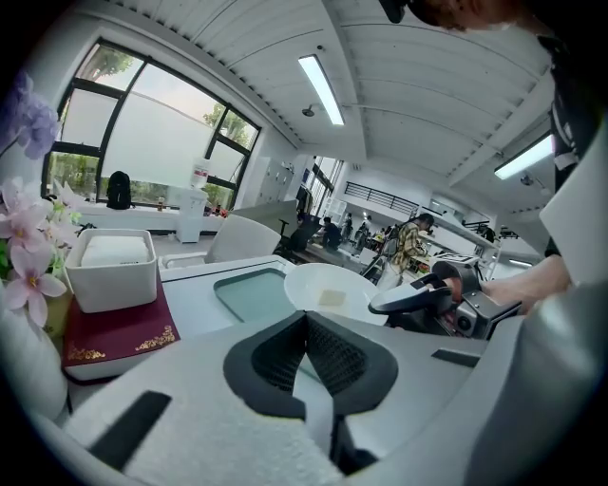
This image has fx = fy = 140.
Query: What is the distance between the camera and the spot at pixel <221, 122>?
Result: It's 203.8 centimetres away.
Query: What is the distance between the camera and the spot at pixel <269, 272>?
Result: It's 48.0 centimetres away.
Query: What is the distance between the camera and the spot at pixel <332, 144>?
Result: It's 321.4 centimetres away.
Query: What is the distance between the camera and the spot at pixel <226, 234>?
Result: It's 87.1 centimetres away.
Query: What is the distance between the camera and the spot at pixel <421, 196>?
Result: It's 441.4 centimetres away.
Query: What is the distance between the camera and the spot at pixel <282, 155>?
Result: It's 340.0 centimetres away.
